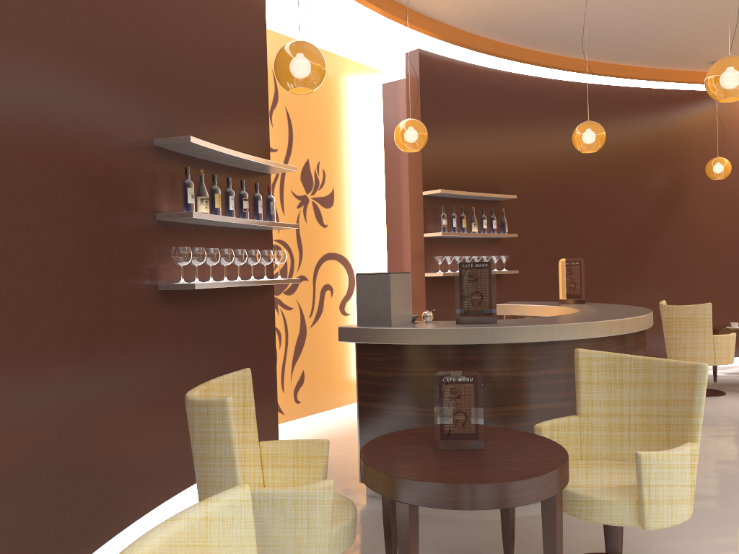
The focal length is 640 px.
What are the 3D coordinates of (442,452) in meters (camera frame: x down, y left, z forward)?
(0.74, -0.31, 2.70)

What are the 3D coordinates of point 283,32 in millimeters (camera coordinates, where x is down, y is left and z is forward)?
(-2462, 867, 6431)

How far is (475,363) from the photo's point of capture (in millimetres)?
3850

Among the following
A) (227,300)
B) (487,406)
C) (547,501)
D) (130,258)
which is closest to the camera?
(547,501)

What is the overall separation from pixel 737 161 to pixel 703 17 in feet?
9.75

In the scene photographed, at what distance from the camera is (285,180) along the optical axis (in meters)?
6.28

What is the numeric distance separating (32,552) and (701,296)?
8.60 m

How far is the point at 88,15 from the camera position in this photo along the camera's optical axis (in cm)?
324

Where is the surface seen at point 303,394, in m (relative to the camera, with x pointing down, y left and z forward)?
(1.18, 0.66, 6.43)

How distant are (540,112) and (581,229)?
1568 mm

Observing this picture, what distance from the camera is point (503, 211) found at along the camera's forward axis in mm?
7453

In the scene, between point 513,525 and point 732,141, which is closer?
point 513,525

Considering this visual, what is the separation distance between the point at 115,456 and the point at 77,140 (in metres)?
1.63

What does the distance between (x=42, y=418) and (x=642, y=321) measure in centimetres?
360

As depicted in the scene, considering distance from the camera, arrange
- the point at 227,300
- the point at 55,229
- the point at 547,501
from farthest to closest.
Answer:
the point at 227,300
the point at 55,229
the point at 547,501

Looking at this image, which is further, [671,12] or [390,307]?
[671,12]

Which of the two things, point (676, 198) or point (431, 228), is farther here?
point (676, 198)

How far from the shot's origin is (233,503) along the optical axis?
129 cm

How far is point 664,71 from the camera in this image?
843 cm

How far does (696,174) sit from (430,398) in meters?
6.73

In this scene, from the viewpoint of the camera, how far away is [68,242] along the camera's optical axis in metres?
3.03

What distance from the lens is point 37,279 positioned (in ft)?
9.11

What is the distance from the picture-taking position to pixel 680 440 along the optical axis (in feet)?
9.66
